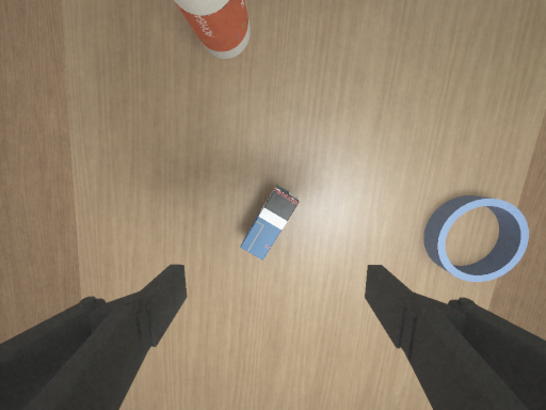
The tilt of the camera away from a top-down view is 10°.
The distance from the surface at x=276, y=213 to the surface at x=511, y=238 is 0.256 meters.
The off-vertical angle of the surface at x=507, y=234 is 0°.
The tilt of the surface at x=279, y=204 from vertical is 90°.
